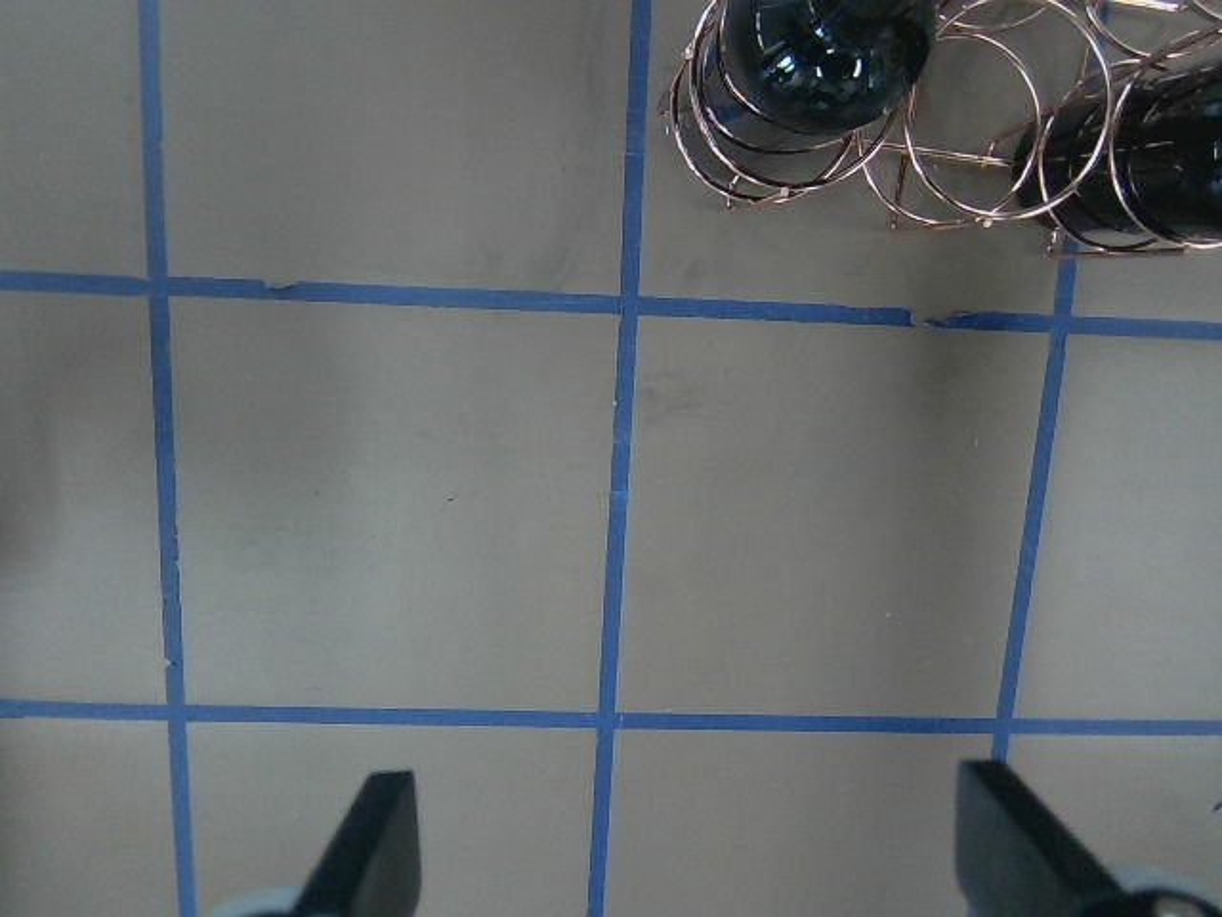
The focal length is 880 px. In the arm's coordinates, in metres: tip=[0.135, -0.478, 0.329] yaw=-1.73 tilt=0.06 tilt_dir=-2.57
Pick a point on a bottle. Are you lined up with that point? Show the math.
Bottle: at (1169, 132)
Where the gripper would land: (614, 482)
Error right in the picture ~ 0.207 m
Error up in the picture ~ 0.154 m
Picture right, in the arm's axes = (cos(yaw), sin(yaw)) = (cos(-1.73), sin(-1.73)) = (-0.159, -0.987)
Picture up, in the arm's axes = (-sin(yaw), cos(yaw)) = (0.987, -0.159)
Move = error right * picture right + error up * picture up = 0.207 * (-0.159, -0.987) + 0.154 * (0.987, -0.159) = (0.119, -0.229) m
Goal = tip + move = (0.135, -0.478) + (0.119, -0.229) = (0.254, -0.707) m
Distance to move = sqrt(0.119**2 + (-0.229)**2) = 0.258 m
Lined up (within 0.02 m)? 0.258 >= 0.02, so no
